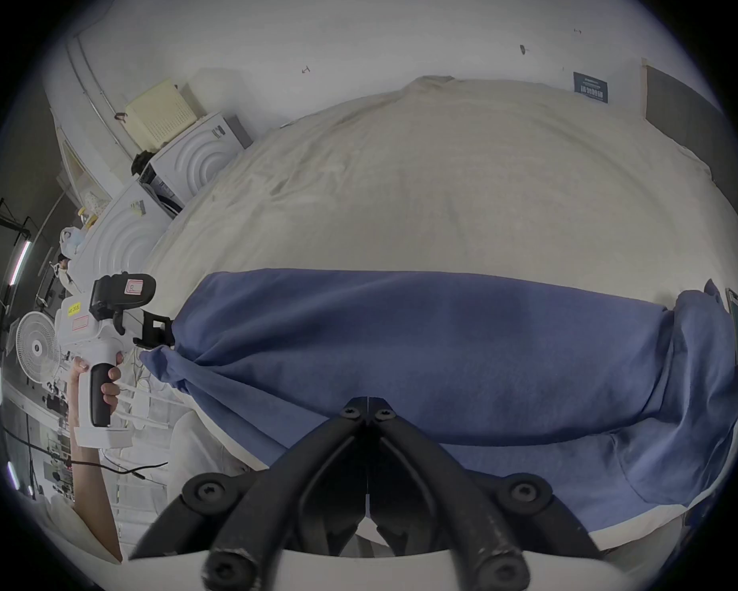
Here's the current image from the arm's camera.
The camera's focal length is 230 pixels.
Is the spot at pixel (518,136) more than 13 cm from where the picture was taken?
Yes
Which one is closer to the lens, the spot at pixel (515,158) or the spot at pixel (210,236), in this image? Answer in a sentence.
The spot at pixel (515,158) is nearer.
What's the distance between the spot at pixel (515,158) and the spot at pixel (508,122)? A rough figure will do. Tell me briefly.
Approximately 16 cm.
Which lies at a shorter distance from the camera: the spot at pixel (462,249) or the spot at pixel (508,122)? Answer in a sentence.
The spot at pixel (462,249) is the nearer one.
